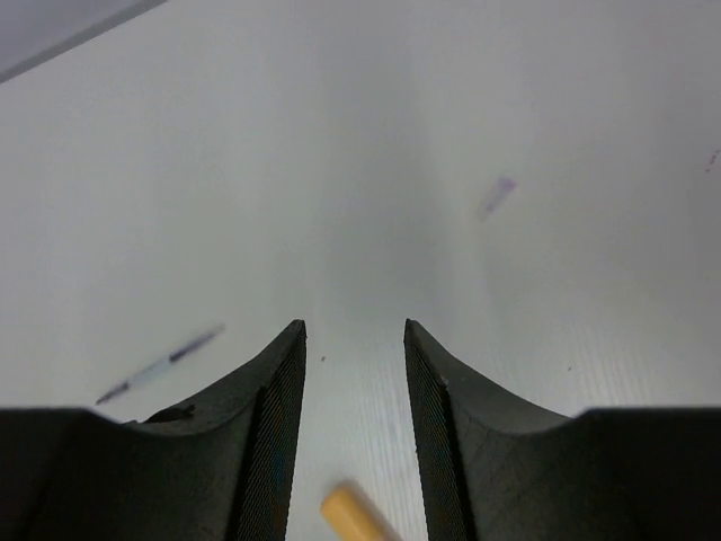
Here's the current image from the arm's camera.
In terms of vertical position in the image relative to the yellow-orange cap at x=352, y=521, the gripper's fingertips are further up.
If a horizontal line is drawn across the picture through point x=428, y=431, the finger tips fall above it.
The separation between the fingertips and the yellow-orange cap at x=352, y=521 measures 21 cm.
